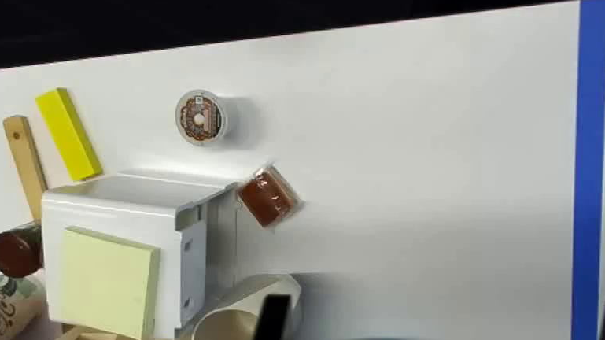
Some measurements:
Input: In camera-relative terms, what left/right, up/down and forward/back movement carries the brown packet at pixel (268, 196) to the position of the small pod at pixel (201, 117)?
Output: 2.2 inches to the left, 2.6 inches up, 1.7 inches back
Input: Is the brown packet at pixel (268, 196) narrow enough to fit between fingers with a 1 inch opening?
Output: nope
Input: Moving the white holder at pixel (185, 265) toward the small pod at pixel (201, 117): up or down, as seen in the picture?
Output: up
